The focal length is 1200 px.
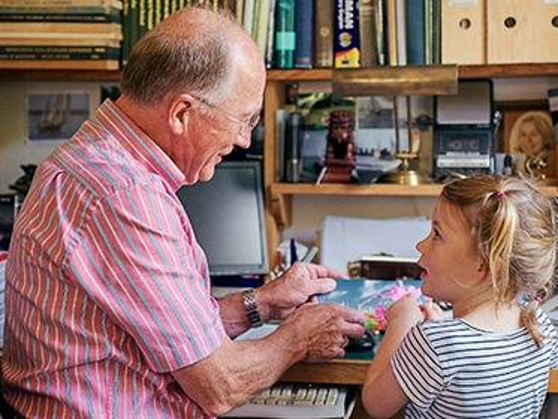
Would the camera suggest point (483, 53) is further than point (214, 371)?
Yes

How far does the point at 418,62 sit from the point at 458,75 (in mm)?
119

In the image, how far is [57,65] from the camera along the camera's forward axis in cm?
302

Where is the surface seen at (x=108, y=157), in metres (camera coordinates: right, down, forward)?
(-0.25, -0.08, 1.78)

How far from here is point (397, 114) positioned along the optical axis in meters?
3.11

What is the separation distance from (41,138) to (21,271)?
5.28 ft

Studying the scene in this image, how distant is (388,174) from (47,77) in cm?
97

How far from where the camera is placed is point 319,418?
233cm

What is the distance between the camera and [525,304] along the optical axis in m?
2.08

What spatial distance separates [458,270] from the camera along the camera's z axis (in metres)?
2.02

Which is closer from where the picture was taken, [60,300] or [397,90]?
[60,300]

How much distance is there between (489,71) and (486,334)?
1139mm

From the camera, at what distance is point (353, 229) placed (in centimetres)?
316

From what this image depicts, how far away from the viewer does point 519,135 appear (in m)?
3.11

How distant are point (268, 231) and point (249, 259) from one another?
0.14 meters

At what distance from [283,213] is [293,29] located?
48 cm

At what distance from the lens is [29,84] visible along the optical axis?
3.33 metres

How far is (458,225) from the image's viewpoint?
6.62 ft

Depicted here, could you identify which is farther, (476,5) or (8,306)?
(476,5)

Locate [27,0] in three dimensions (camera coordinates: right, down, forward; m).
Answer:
(-0.64, -0.53, 3.04)

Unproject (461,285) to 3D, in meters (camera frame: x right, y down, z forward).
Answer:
(0.31, 0.13, 2.02)
